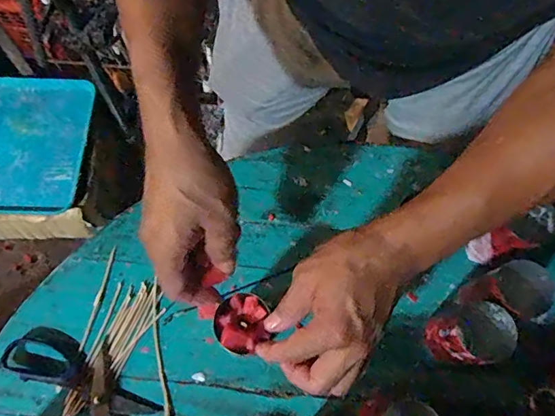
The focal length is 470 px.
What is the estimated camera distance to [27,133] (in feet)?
3.63

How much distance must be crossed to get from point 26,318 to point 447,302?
17.85 inches

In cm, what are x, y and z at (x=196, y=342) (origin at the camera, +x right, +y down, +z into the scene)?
(-8.6, 14.2, 49.4)

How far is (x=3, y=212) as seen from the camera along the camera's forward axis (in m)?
1.02

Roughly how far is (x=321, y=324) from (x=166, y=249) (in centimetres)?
12.6

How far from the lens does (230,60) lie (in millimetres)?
609

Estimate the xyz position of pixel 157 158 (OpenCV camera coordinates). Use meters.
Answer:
(-0.089, -0.037, 0.345)

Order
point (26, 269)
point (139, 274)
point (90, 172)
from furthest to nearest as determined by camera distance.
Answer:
point (26, 269), point (90, 172), point (139, 274)

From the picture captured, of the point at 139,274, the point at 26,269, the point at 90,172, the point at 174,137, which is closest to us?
the point at 174,137

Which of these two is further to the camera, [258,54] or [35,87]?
[35,87]

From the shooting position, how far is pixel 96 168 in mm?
1115

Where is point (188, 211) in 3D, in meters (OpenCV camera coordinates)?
(-0.064, 0.003, 0.335)

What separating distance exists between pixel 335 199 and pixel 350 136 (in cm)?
9.1

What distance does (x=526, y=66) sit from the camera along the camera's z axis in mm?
492

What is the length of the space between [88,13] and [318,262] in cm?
81.1

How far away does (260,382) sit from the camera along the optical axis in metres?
0.48

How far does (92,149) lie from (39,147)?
125mm

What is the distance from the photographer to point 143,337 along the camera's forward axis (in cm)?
49.3

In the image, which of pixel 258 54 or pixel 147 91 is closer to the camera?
pixel 147 91

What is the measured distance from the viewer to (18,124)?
3.662 ft

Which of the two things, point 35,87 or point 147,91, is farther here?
point 35,87

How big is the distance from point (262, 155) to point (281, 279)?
0.501ft

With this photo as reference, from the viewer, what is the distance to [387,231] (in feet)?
1.16
